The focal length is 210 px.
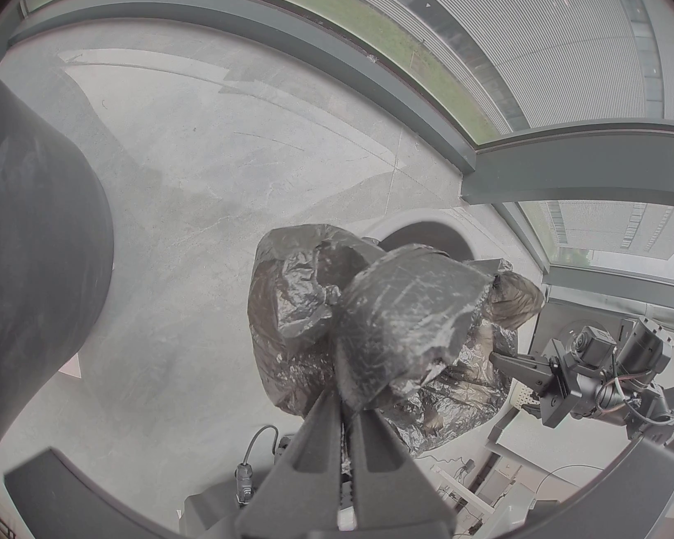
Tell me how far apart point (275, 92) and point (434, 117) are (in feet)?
1.205

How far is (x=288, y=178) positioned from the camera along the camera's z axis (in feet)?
1.107

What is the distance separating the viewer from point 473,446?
1.107m

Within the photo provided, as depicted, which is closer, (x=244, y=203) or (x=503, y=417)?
(x=244, y=203)

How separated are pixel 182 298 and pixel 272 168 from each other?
0.245 meters

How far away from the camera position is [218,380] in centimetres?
30.8

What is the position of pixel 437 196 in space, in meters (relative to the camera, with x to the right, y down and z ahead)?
(0.263, -0.195, 0.518)

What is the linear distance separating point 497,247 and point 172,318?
3.374 feet

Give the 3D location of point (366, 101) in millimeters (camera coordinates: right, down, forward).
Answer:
(61, -363, 388)

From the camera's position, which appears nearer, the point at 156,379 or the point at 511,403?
the point at 156,379

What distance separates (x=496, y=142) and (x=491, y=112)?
0.373ft

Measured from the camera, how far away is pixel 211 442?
302mm

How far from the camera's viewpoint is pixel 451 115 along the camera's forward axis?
1.458 feet

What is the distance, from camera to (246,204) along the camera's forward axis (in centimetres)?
31.1

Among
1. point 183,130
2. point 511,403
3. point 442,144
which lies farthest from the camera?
point 511,403

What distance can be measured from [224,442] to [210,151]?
1.699ft

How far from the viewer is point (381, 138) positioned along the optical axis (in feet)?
1.365

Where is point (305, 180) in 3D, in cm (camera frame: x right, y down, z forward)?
(-5.5, -15.2, 35.1)

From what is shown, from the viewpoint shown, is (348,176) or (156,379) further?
(348,176)

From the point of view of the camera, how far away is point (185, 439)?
277mm

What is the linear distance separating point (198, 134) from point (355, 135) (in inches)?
11.11

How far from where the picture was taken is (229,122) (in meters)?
0.279

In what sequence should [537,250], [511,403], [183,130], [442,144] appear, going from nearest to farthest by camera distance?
[183,130] < [442,144] < [537,250] < [511,403]
